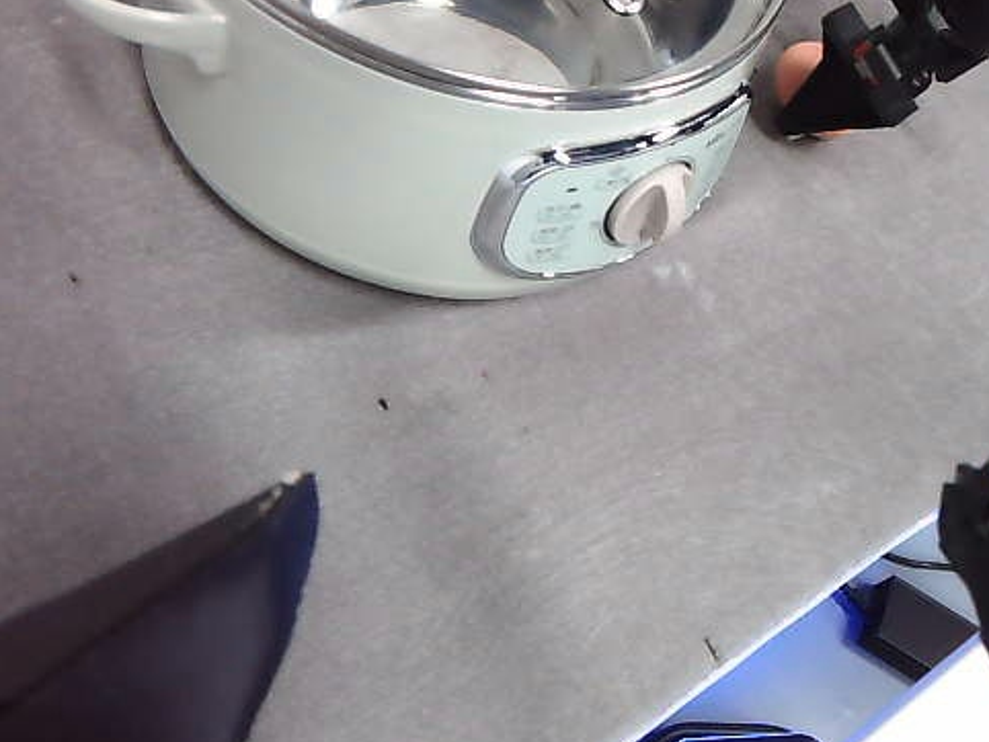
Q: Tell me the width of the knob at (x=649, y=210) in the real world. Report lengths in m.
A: 0.034 m
